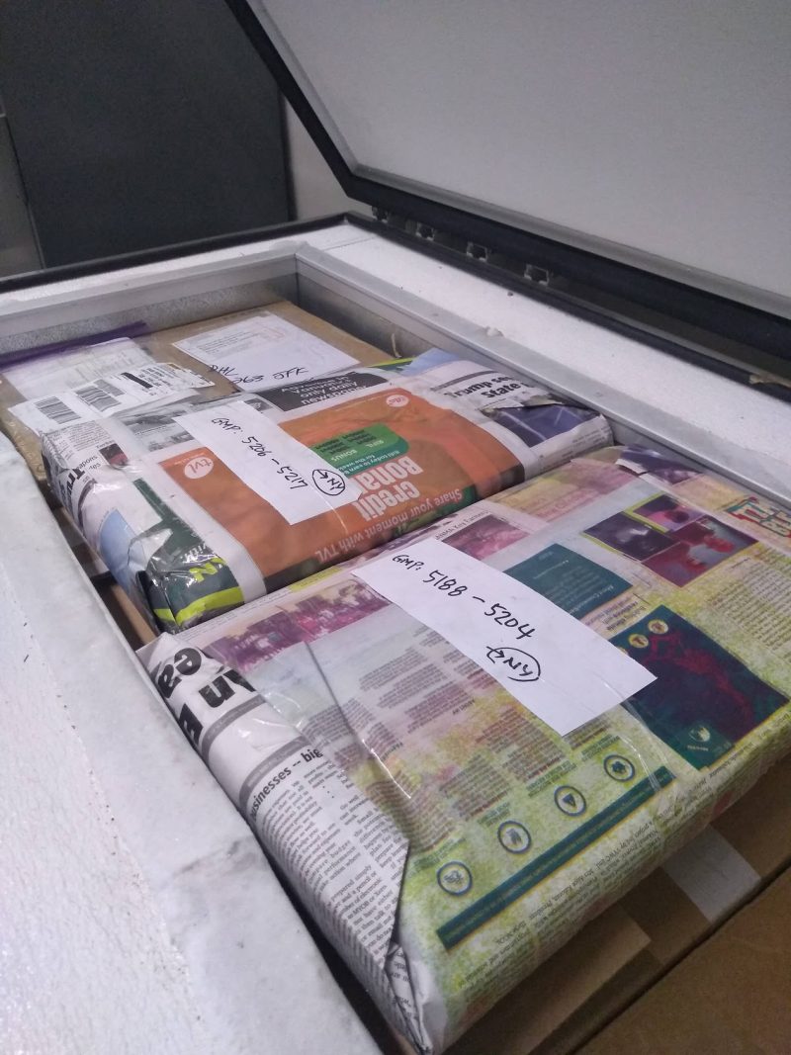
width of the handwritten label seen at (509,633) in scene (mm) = 57
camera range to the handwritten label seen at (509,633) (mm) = 568
